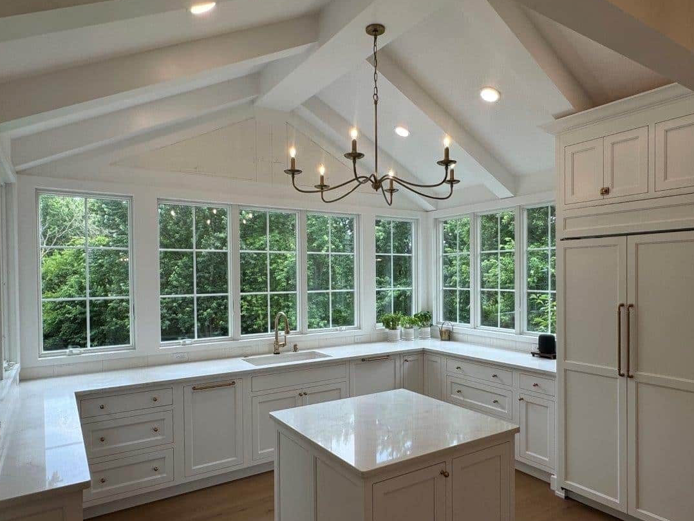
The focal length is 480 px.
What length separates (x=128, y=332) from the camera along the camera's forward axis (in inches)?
150

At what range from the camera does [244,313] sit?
170 inches

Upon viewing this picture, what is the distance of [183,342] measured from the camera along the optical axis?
13.2 feet

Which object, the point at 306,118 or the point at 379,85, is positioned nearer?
the point at 379,85

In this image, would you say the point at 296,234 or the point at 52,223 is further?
the point at 296,234

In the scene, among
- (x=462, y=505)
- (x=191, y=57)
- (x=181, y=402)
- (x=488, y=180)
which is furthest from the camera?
(x=488, y=180)

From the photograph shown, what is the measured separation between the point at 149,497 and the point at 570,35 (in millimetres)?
4011

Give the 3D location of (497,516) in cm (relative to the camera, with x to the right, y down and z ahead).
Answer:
(69, 117, 211)

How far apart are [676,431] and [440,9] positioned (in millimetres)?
2793

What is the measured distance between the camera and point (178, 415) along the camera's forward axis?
134 inches

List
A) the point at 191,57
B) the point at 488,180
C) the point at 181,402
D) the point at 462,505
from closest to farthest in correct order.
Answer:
1. the point at 462,505
2. the point at 191,57
3. the point at 181,402
4. the point at 488,180

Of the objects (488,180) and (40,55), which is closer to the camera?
(40,55)

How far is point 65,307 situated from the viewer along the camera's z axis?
361 centimetres

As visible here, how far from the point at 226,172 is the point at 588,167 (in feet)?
9.27

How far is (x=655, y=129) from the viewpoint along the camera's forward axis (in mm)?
2659

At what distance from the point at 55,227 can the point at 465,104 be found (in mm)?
3168

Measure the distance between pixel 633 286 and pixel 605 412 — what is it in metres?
0.81

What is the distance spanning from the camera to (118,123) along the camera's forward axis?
3419 millimetres

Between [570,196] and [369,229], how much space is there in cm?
226

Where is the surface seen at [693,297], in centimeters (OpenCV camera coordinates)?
(186, 20, 248)

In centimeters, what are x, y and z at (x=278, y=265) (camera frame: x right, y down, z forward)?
(-63, 5, 452)

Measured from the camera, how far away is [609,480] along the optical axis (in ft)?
9.32

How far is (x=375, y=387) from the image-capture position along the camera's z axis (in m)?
4.27
